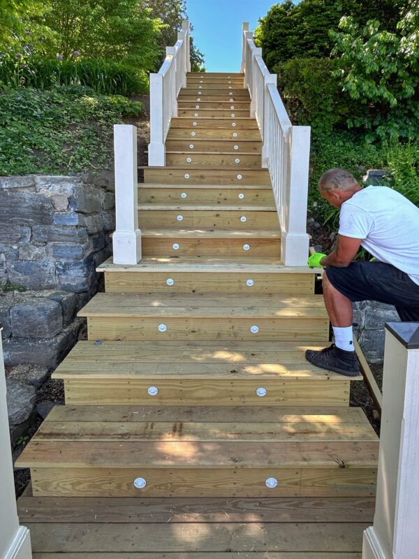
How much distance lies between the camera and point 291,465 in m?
1.94

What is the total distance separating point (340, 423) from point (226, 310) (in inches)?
40.1

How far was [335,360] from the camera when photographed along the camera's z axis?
7.97 feet

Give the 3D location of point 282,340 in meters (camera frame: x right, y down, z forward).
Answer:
(0.49, 0.41, 2.82)

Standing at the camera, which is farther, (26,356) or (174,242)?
(174,242)

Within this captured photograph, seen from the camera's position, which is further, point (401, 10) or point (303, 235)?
point (401, 10)

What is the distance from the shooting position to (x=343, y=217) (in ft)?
7.22

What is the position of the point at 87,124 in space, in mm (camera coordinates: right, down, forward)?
(-1327, -1684, 4570)

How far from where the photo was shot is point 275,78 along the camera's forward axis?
4562 millimetres

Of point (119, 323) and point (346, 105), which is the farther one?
point (346, 105)

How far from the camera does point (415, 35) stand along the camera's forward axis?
4.59 meters

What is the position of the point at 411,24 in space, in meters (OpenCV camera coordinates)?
(2.29, -2.88, 4.75)

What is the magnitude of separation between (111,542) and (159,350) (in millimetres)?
1135

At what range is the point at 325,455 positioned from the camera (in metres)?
1.98

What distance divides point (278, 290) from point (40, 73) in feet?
15.3

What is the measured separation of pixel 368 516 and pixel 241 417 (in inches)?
28.9

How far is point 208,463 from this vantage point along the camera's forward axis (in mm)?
1926

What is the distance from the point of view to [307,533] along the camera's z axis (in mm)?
1752

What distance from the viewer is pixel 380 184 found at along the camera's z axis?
4.23m

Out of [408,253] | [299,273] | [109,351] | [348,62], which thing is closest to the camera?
[408,253]

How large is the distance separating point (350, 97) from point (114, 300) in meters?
4.13

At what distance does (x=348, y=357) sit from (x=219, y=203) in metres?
2.26

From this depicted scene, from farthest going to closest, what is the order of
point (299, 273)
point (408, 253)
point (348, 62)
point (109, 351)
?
point (348, 62) > point (299, 273) > point (109, 351) > point (408, 253)
